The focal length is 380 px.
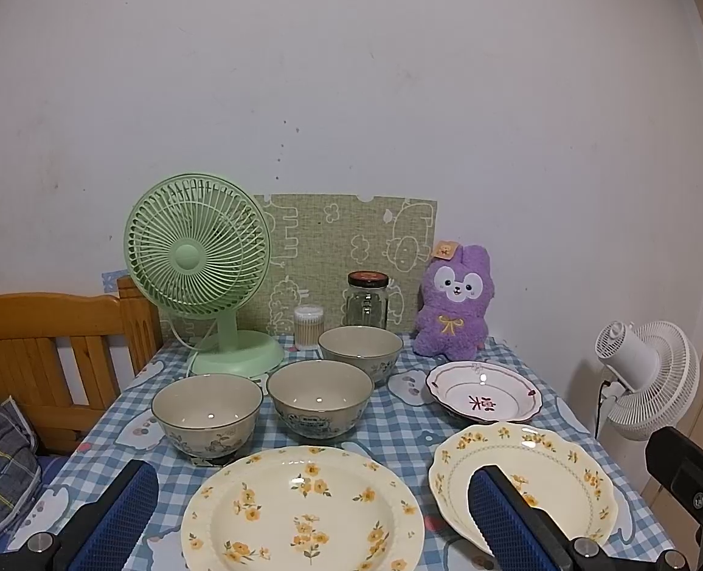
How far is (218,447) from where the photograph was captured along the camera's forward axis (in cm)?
33.4

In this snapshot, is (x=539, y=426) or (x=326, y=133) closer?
(x=539, y=426)

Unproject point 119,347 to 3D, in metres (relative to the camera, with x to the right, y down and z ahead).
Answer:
(-0.513, 0.121, 0.708)

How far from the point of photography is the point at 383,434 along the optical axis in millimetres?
442

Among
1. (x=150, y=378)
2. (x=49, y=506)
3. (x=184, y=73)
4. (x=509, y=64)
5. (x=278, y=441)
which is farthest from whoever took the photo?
(x=509, y=64)

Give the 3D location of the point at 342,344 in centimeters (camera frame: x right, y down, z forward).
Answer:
(-1.4, 9.4, 59.1)

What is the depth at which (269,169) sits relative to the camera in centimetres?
66.9

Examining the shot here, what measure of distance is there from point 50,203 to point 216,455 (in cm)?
69.4

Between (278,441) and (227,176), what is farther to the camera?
(227,176)

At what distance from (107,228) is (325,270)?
0.464 meters

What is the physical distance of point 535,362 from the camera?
0.823 metres

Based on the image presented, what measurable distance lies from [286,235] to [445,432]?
17.93 inches

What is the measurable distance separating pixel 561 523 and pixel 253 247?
0.498 metres

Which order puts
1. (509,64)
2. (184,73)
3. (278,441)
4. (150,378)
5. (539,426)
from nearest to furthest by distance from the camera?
(278,441) → (539,426) → (150,378) → (184,73) → (509,64)

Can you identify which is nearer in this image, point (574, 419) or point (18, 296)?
point (574, 419)

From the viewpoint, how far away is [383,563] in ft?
0.733

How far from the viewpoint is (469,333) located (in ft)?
2.118

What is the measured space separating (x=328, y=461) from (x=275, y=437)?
4.14 inches

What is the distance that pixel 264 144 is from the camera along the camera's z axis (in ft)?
2.152

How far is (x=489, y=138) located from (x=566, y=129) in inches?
8.39

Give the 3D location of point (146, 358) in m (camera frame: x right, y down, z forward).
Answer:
(-0.427, 0.140, 0.686)

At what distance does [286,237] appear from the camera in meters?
0.705

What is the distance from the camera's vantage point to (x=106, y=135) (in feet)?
1.982
